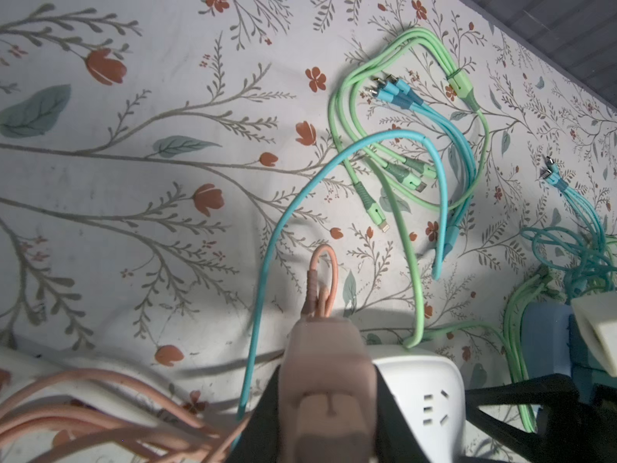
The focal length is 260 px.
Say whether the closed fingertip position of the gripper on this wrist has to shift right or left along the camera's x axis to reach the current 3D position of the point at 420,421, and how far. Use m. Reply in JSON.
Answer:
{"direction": "right", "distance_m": 0.060}

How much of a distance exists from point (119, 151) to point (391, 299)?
0.182 metres

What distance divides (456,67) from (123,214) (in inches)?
11.06

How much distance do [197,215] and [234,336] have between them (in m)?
0.063

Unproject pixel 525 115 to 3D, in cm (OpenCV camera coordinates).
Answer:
(26.1, -13.0, 29.6)

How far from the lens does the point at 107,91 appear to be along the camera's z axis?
13.3 centimetres

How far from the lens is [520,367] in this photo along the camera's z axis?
0.750 ft

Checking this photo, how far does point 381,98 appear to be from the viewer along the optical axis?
19.7 centimetres

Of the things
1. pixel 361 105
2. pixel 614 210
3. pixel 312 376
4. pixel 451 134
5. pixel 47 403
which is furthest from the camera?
pixel 614 210

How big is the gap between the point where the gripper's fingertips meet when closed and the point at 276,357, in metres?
0.062

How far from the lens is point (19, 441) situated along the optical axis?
0.352ft

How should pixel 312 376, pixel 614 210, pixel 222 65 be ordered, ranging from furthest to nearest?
pixel 614 210, pixel 222 65, pixel 312 376

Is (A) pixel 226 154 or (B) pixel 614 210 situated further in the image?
(B) pixel 614 210

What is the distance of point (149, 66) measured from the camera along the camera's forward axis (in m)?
0.141

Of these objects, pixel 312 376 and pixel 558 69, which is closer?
pixel 312 376

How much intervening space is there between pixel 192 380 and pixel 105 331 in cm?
4.4

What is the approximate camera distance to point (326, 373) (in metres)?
0.071

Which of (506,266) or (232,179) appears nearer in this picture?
(232,179)

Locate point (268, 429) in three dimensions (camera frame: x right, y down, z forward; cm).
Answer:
(-1.0, 4.8, 6.8)

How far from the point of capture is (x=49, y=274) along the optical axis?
117 millimetres

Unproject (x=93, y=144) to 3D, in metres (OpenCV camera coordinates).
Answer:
(-0.100, -0.038, 0.128)

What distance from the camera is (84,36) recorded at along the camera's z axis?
131 mm

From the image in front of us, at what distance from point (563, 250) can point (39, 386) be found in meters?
0.459

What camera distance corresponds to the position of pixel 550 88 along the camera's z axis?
332 mm

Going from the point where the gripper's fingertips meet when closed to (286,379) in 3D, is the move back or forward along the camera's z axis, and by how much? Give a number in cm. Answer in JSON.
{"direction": "back", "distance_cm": 2.2}

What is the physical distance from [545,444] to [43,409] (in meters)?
0.287

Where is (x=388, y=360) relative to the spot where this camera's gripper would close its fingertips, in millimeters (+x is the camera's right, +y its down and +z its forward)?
(40, 17, 50)
